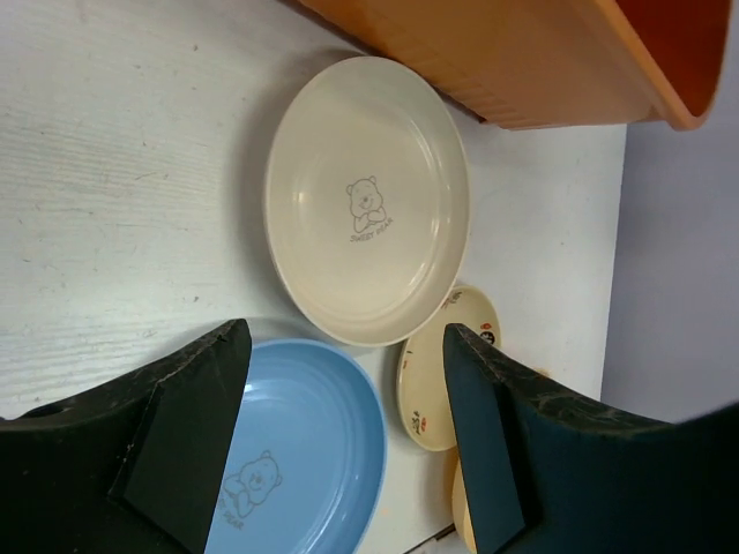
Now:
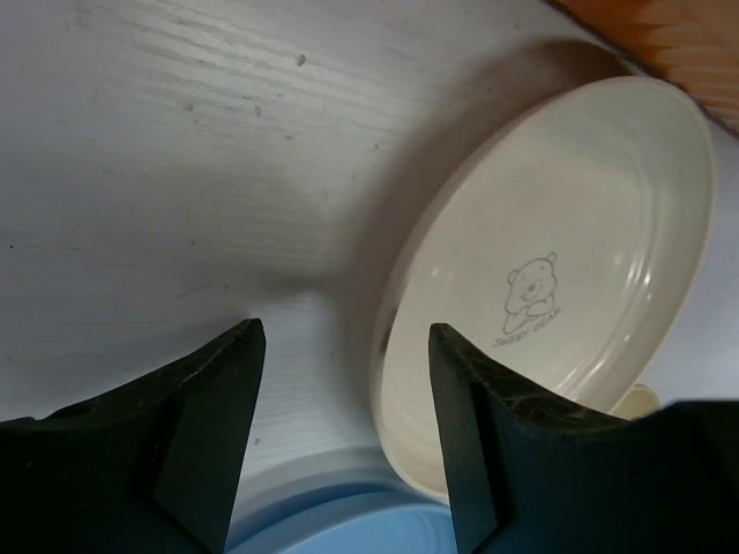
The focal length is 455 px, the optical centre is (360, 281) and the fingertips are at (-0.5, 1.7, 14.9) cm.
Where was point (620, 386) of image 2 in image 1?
[448, 282]
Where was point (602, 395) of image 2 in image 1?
[438, 289]
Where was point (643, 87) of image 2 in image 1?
[386, 64]
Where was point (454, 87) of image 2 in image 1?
[281, 69]
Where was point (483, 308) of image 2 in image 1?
[336, 211]
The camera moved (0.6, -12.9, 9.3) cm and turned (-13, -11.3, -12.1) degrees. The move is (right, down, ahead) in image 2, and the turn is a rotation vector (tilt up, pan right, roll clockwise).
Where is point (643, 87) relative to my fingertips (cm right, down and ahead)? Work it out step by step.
In image 1: (386, 64)
Lens distortion: small
Corrected for the turn = (386, 64) rotated by (13, 11.3, 12.1) degrees = (557, -71)
Disparity in y = -71 − 87 = -158 px
Pixels from centre = -71 − 281 = -352 px
Depth = (focal length × move down − pixels from centre × move ahead) ÷ disparity = (455 × (-12.9) − (-352) × 9.3) ÷ (-158) = (-5869.5 − (-3273.6)) ÷ (-158) = -2595.9 ÷ (-158) = 16.4 cm
Right of the camera ≈ 10.3 cm
Down from the camera ≈ -7.2 cm
From the fingertips = (right, down, depth) − fingertips = (10.3, -7.2, 16.4) − (-0.5, 1.7, 14.9) = (10.8, -8.9, 1.5) cm
Between the fingers? no
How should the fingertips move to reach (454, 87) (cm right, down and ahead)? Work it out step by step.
In image 1: (281, 69)
Lens distortion: small
Corrected for the turn = (281, 69) rotated by (13, 11.3, 12.1) degrees = (431, -76)
Disparity in y = -76 − 87 = -163 px
Pixels from centre = -76 − 281 = -357 px
Depth = (focal length × move down − pixels from centre × move ahead) ÷ disparity = (455 × (-12.9) − (-357) × 9.3) ÷ (-163) = (-5869.5 − (-3320.1)) ÷ (-163) = -2549.4 ÷ (-163) = 15.6 cm
Right of the camera = (x − centre x) × depth ÷ focal length = (454 − 360) × 15.6 ÷ 455 = 3.2 cm
Down from the camera = (y − centre y) × depth ÷ focal length = (87 − 281) × 15.6 ÷ 455 = -6.7 cm
From the fingertips = (right, down, depth) − fingertips = (3.2, -6.7, 15.6) − (-0.5, 1.7, 14.9) = (3.7, -8.4, 0.7) cm
Between the fingers? no
